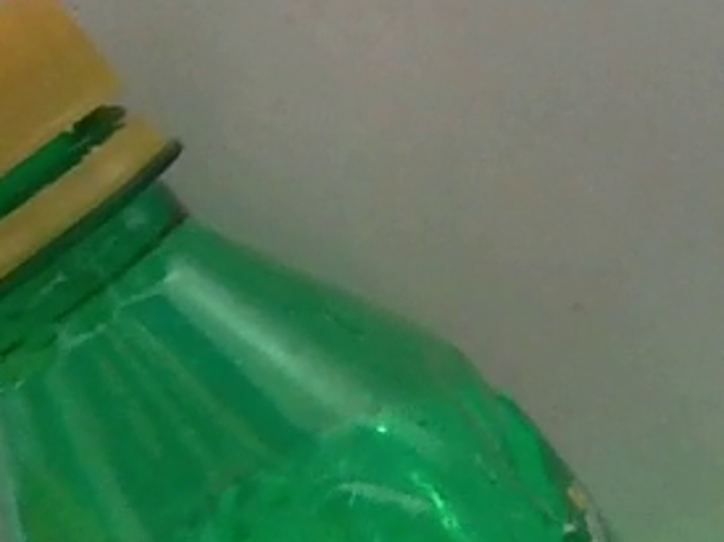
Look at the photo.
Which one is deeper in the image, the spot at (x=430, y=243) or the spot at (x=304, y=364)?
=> The spot at (x=430, y=243).
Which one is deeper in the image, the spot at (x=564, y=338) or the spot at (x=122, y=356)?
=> The spot at (x=564, y=338).
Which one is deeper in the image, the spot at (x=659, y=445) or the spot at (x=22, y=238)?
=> The spot at (x=659, y=445).
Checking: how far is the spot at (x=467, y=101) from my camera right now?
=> 5.2 inches.
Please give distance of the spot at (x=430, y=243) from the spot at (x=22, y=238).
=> 2.5 inches.
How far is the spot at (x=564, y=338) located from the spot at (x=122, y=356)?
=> 2.8 inches.
